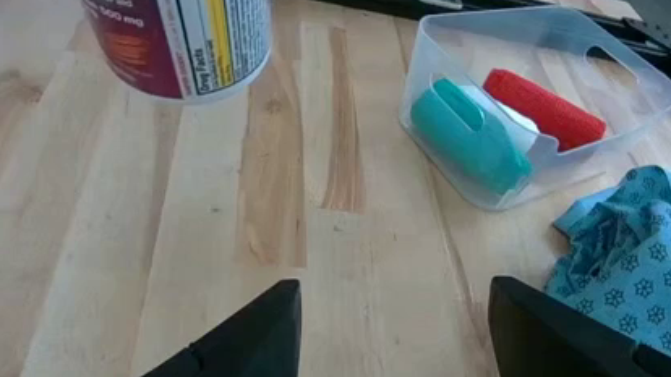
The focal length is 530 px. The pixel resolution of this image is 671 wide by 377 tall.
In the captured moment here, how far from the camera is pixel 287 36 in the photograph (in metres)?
0.483

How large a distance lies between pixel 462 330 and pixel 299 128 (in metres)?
0.190

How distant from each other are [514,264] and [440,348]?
0.094m

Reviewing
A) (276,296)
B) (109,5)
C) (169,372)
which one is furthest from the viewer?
(109,5)

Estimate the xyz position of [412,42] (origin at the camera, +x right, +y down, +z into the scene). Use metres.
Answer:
(0.077, -0.144, 0.525)

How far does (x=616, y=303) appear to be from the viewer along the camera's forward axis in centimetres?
26.6

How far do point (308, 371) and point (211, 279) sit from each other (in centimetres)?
7.5

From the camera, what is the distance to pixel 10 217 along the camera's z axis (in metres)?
0.293

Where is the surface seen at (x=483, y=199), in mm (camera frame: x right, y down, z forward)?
(107, 8, 375)

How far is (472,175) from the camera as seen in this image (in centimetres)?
37.2

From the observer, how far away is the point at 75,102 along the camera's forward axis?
365 millimetres

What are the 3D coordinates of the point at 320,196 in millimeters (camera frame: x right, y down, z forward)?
(-10, 6, 356)

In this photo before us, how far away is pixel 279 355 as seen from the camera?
0.082 m

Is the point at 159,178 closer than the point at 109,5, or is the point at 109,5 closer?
the point at 109,5

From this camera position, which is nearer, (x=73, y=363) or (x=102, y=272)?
(x=73, y=363)

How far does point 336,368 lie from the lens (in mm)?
271

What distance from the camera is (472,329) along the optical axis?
307 mm

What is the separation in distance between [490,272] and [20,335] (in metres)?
0.268

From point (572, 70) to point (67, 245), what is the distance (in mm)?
518

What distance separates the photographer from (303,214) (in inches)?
13.43

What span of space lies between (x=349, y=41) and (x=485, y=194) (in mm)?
214

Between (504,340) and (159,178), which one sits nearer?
(504,340)

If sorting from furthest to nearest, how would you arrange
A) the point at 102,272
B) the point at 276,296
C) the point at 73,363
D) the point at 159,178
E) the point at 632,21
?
the point at 632,21
the point at 159,178
the point at 102,272
the point at 73,363
the point at 276,296
